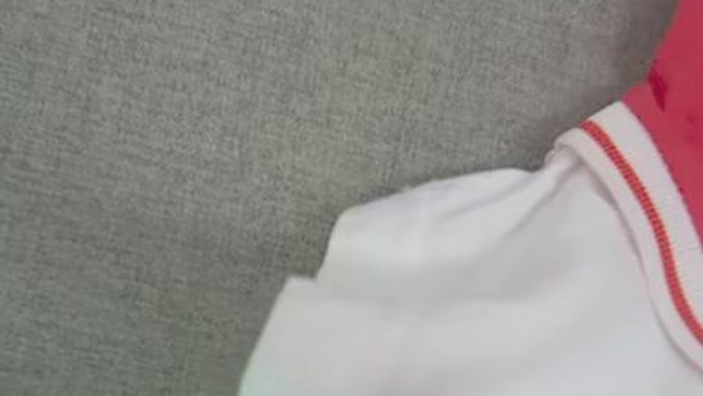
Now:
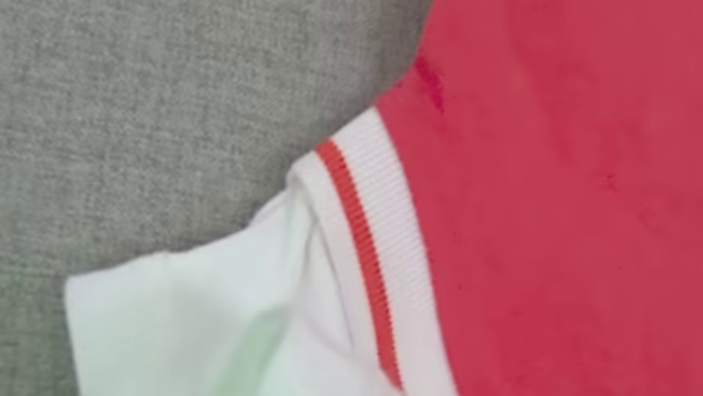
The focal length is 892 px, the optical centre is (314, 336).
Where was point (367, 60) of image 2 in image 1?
[614, 69]
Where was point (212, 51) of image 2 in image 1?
[491, 56]
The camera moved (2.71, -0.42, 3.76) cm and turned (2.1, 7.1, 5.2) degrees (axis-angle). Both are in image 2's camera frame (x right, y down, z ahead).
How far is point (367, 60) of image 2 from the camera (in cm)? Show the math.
In image 1: (614, 69)
Lens distortion: small
With the camera's turn undone = (614, 69) rotated by (-2.1, -7.1, -5.2) degrees = (470, 92)
Shift in x = 470 - 367 = 103 px
Pixels from centre = 470 - 314 = 156 px
Depth = (focal length * move right - pixels from centre * move ahead) / shift = (892 * 2.71 - 156 * 3.76) / 103 = (2417.32 - 586.56) / 103 = 1830.76 / 103 = 17.8 cm
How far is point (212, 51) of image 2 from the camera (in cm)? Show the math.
In image 1: (491, 56)
Lens distortion: small
With the camera's turn undone = (491, 56) rotated by (-2.1, -7.1, -5.2) degrees = (353, 86)
Shift in x = 353 - 212 = 141 px
Pixels from centre = 353 - 314 = 39 px
Depth = (focal length * move right - pixels from centre * move ahead) / shift = (892 * 2.71 - 39 * 3.76) / 141 = (2417.32 - 146.64) / 141 = 2270.68 / 141 = 16.1 cm
